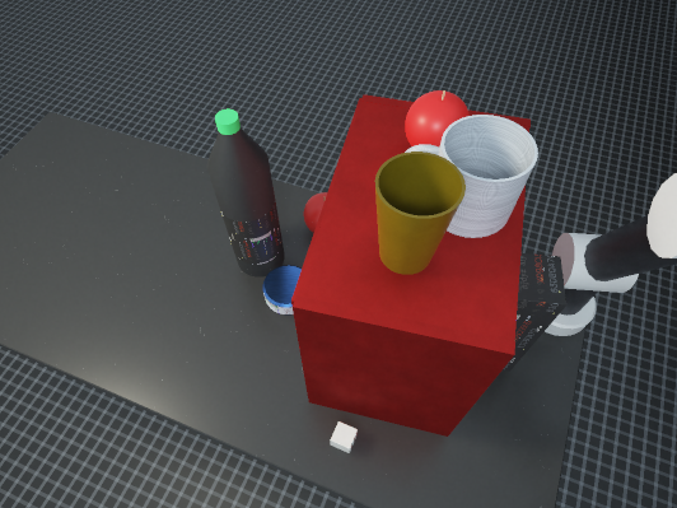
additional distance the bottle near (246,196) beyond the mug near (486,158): 0.14 metres
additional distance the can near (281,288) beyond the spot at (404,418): 0.13 metres
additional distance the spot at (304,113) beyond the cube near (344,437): 1.66 metres
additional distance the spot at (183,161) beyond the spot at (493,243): 0.51 metres
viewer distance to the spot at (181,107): 2.35 metres
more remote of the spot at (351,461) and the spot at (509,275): the spot at (351,461)
